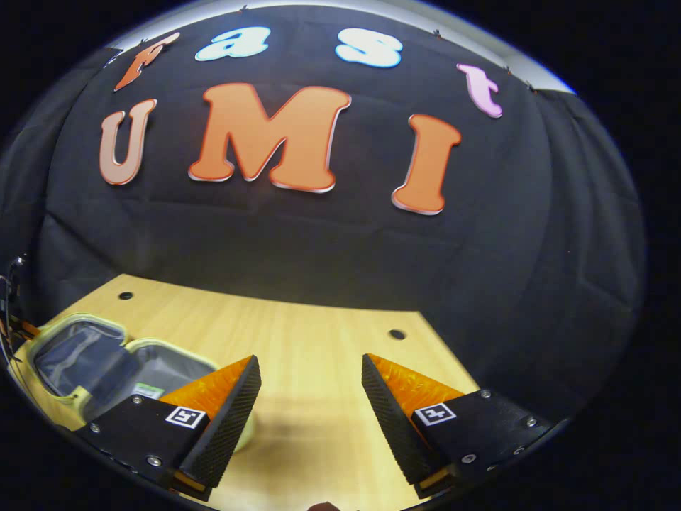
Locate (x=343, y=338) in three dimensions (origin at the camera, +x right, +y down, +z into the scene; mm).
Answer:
(13, 238, 551)

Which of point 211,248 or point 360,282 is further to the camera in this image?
point 360,282

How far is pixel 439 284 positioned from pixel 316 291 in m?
0.377

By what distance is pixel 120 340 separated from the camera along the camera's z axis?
0.880 feet

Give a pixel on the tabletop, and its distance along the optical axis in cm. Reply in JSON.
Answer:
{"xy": [396, 334], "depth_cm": 60.0}

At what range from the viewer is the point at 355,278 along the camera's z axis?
0.622 meters

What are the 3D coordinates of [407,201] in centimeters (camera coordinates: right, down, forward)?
(16.6, -14.7, 53.0)

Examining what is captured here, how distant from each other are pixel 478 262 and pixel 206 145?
0.839 metres

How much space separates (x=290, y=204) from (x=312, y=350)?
38.6 centimetres

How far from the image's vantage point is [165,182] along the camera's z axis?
424mm

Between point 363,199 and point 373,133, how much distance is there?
17.7 centimetres

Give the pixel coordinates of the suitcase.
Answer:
(84, 359)

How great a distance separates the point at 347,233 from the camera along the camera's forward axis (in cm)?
55.5

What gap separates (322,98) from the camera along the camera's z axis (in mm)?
391

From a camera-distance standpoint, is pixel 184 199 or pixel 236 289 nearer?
pixel 184 199

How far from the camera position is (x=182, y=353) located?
1.006ft

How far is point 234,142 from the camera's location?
412mm

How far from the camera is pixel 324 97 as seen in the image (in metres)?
0.390
